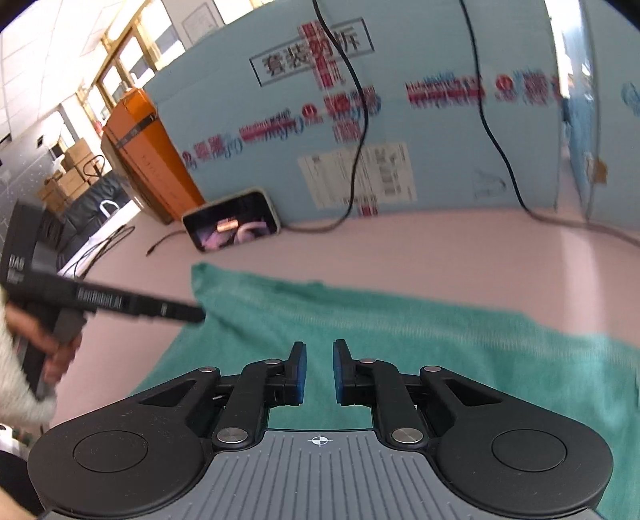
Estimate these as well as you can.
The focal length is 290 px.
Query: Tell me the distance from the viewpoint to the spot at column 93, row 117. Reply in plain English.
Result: Close to 302.2cm.
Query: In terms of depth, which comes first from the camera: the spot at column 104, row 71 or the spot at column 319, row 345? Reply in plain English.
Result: The spot at column 319, row 345 is the nearer one.
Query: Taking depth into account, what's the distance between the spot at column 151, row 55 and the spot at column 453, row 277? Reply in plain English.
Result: Around 358.7cm.
